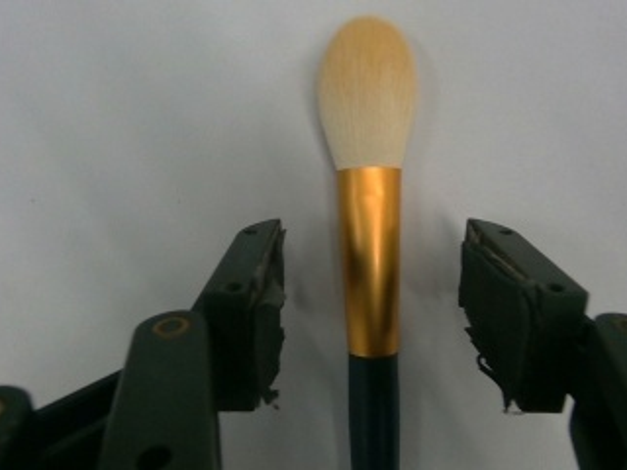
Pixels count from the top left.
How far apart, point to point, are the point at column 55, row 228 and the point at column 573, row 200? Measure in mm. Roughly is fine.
Approximately 138 mm.
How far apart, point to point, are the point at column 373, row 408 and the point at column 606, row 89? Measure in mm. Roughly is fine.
Approximately 100 mm.
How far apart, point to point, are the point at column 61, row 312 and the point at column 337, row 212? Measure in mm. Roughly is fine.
Approximately 80 mm.
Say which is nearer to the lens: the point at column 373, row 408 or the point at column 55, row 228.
The point at column 373, row 408.
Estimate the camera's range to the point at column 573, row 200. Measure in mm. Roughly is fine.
Approximately 109 mm.
